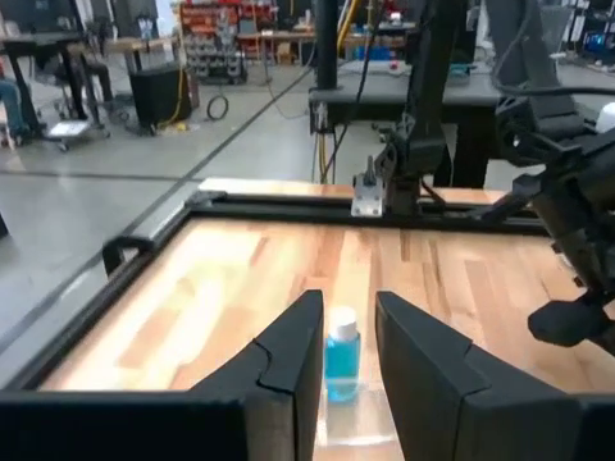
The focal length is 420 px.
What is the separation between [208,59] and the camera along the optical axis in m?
5.082

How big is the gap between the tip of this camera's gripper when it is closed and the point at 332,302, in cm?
41.6

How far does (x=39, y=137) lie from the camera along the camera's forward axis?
383.0 cm

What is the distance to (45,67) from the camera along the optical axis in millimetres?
3832

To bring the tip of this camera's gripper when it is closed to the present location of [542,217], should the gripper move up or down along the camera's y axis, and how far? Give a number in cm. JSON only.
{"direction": "up", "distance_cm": 3.4}

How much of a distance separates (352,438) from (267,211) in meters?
0.435

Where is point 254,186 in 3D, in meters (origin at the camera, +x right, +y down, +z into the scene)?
(-0.106, -0.088, 0.832)

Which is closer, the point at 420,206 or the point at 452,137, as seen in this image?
the point at 420,206

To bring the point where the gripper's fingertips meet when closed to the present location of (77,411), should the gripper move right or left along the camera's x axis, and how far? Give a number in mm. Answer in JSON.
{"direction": "left", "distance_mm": 31}

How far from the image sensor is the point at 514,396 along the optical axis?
57 millimetres

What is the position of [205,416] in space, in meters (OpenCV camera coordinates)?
(-0.009, 0.016, 0.036)

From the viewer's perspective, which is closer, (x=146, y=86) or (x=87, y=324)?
(x=87, y=324)

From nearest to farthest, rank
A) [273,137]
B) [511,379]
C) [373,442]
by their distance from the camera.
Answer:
[511,379] < [373,442] < [273,137]

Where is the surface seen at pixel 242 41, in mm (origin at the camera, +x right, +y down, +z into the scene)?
(-792, -2310, 5079)

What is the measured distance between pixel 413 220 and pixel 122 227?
2.258 meters

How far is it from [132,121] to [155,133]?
49.5 centimetres

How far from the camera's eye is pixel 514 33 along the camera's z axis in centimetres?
41.0

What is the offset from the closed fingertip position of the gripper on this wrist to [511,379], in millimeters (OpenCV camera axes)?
(20, 2, -48)

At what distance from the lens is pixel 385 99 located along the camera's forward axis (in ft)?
3.029

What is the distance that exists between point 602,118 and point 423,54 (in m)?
0.232

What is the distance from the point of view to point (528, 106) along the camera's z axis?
39.7 cm

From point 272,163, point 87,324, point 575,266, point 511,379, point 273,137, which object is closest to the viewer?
point 511,379

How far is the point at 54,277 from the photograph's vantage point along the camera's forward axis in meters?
2.082

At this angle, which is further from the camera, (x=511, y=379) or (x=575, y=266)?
(x=575, y=266)

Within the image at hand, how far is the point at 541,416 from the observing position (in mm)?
41

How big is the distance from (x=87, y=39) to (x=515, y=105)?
13.545 feet

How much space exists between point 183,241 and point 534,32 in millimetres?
538
